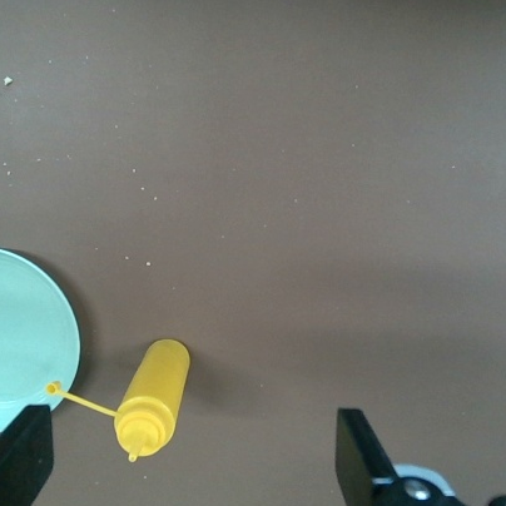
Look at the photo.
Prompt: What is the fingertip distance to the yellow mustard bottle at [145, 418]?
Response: Measured at the fingertips, my distance to the yellow mustard bottle at [145, 418] is 0.22 m.

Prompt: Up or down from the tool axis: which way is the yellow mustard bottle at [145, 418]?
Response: To aim directly at the yellow mustard bottle at [145, 418], the end effector must shift, in its own frame, down.

